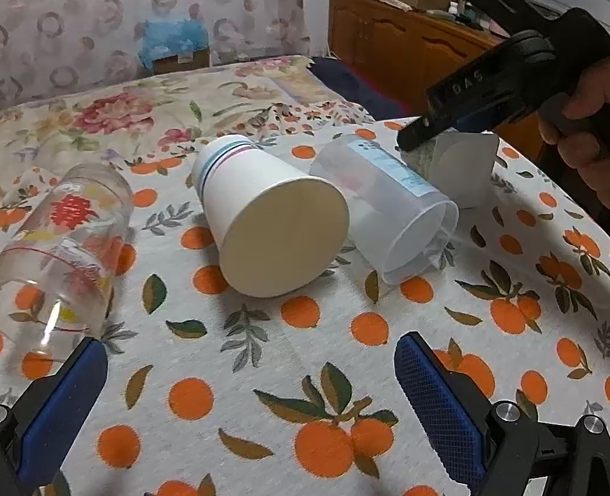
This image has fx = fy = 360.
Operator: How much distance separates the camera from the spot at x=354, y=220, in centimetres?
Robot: 19.5 centimetres
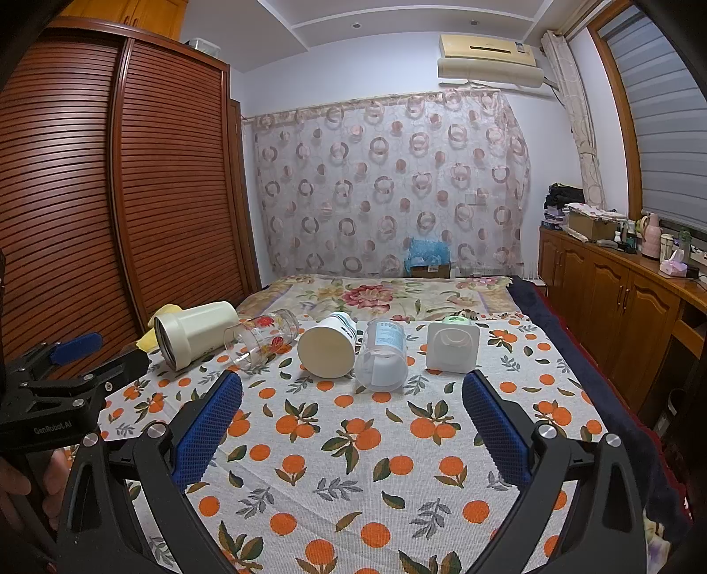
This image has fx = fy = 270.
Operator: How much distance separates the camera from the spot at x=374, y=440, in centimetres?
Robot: 23.0 centimetres
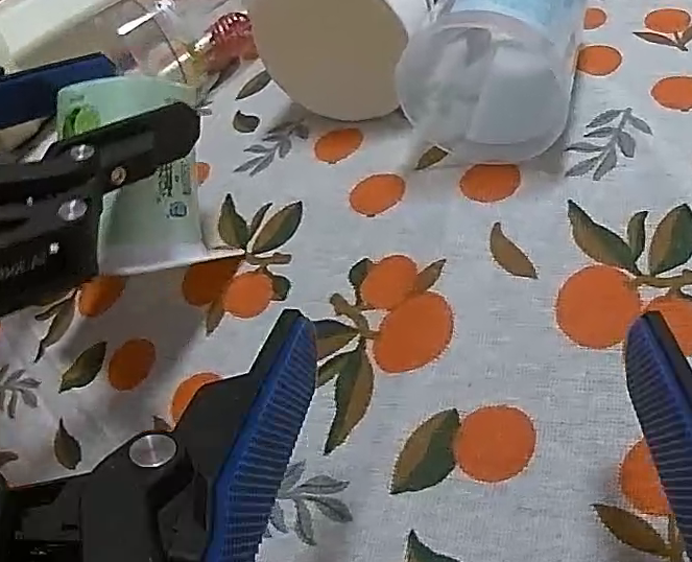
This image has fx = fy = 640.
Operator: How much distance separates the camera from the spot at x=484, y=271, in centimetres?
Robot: 19.4 centimetres
